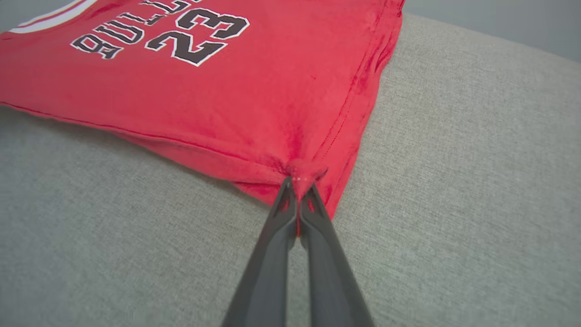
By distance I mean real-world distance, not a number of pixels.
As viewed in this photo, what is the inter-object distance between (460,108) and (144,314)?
267mm

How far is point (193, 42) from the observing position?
0.22m

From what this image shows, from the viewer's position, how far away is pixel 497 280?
0.12 metres

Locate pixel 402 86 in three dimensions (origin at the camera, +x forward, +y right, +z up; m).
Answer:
(0.191, 0.098, 0.066)

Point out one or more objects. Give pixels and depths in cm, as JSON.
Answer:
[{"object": "garment", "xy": [204, 105], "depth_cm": 17.4}]

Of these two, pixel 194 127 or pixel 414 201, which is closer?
pixel 414 201

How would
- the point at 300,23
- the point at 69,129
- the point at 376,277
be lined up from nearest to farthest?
the point at 376,277
the point at 69,129
the point at 300,23

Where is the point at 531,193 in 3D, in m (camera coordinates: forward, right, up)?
(0.144, 0.165, -0.021)

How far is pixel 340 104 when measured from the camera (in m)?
0.17

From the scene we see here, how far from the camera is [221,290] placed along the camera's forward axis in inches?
5.01

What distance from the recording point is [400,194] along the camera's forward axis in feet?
0.48

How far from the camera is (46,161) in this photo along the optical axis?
173 millimetres

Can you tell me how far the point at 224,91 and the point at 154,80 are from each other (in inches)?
2.59

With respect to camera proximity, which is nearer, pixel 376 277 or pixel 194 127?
pixel 376 277

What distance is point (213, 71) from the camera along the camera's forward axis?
19.3 centimetres

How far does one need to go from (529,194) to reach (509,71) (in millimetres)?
139

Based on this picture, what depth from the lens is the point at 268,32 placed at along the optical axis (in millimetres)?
221

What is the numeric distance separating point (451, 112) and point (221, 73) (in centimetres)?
19.4
